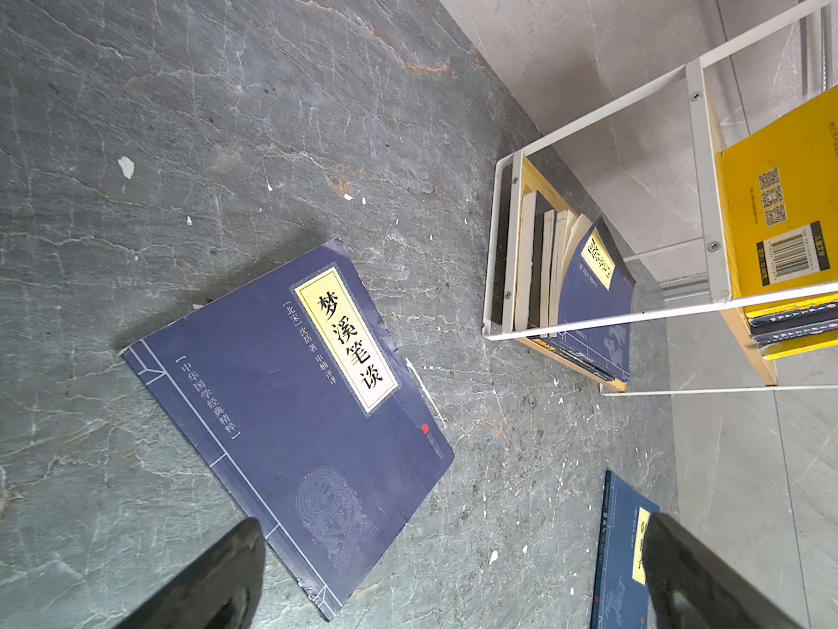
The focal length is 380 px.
Would turning the camera left swing it away from or toward the navy book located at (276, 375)?
toward
Should a hand pushing the navy book toward the gripper rest on its right side, camera's view?
no
